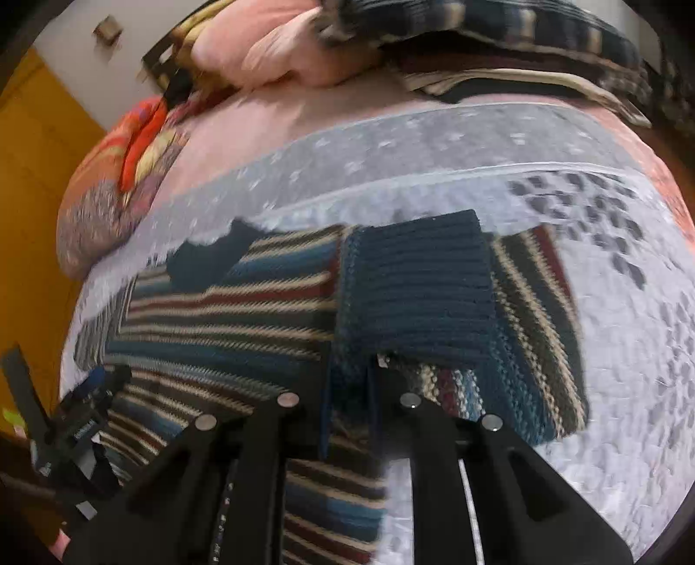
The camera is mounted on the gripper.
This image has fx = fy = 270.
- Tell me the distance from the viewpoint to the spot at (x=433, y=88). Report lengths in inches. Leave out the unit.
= 12.2
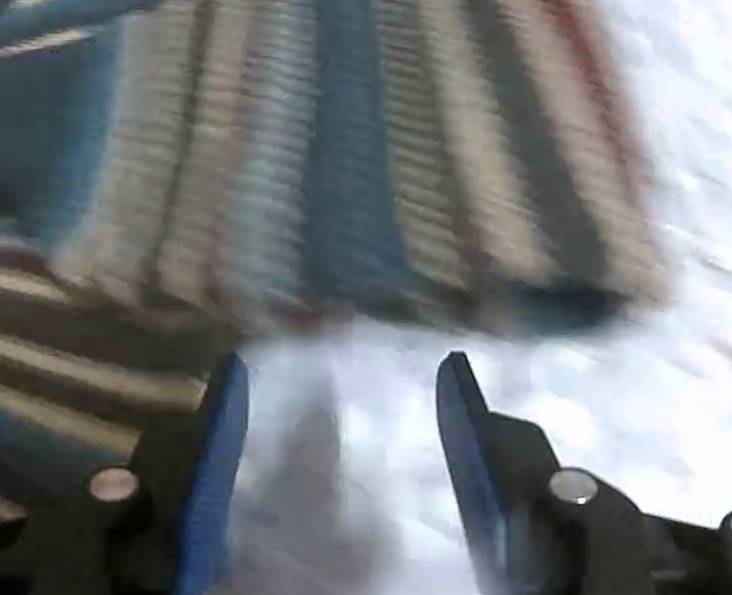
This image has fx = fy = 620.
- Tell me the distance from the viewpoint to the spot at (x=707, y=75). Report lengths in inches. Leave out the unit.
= 7.7
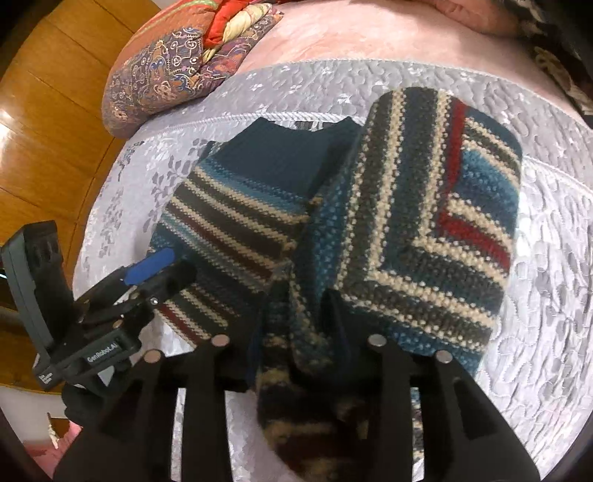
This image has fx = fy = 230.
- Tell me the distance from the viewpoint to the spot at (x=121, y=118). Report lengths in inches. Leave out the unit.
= 18.4
